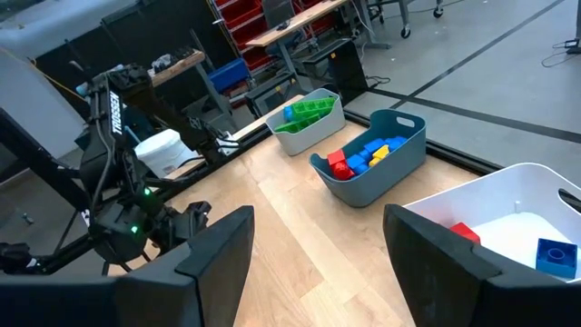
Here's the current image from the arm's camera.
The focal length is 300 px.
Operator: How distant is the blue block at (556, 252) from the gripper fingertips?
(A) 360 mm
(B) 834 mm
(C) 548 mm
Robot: A
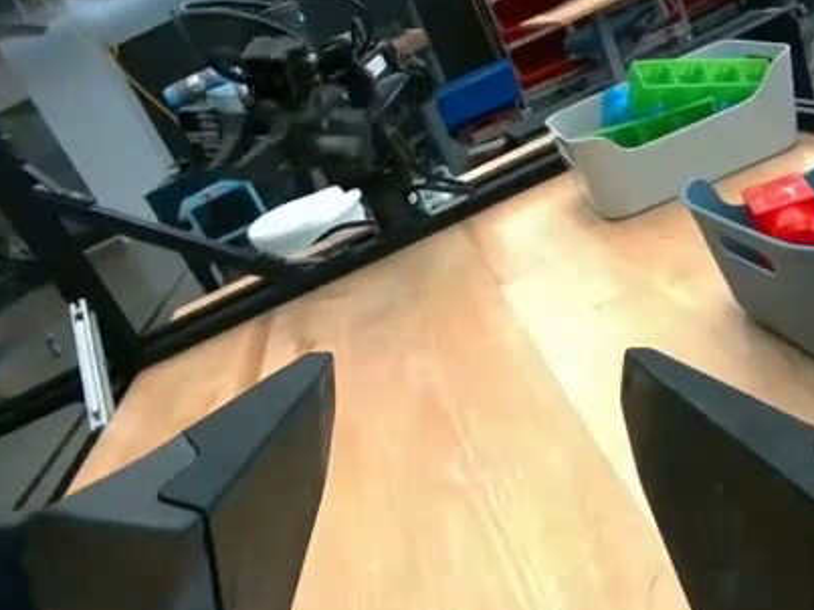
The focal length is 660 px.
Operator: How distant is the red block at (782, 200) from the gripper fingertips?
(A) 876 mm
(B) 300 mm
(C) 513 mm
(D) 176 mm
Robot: B
